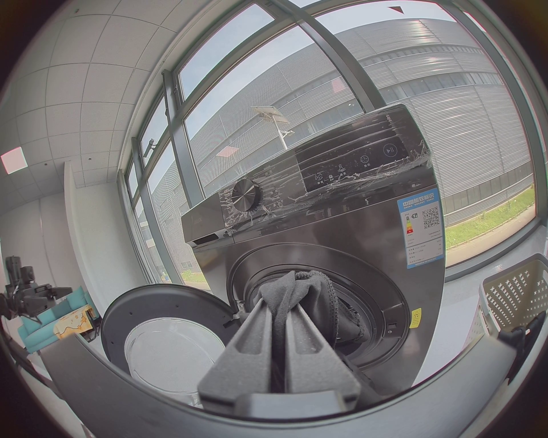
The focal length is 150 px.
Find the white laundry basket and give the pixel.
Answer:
(514, 296)

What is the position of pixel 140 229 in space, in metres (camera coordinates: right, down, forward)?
(-3.065, 0.238, 2.658)

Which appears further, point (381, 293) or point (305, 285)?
point (381, 293)

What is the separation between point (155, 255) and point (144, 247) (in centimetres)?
57.6

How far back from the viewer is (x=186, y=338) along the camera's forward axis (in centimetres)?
28.3

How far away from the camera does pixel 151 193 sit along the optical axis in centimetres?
205.2

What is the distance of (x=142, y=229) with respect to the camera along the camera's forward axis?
102.30 inches

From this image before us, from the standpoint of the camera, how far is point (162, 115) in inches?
56.14

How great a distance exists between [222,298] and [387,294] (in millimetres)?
438

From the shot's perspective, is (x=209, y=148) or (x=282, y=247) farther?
(x=209, y=148)

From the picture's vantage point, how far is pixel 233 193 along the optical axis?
0.913 ft

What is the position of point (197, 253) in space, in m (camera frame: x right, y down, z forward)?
(-0.239, 0.108, 0.418)

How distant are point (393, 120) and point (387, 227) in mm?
153

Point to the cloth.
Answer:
(303, 296)

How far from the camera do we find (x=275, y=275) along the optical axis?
0.302 meters

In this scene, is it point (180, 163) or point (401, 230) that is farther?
point (180, 163)

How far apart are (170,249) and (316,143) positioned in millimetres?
2599

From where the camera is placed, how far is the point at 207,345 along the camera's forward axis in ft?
1.002

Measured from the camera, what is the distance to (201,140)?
124.7 cm
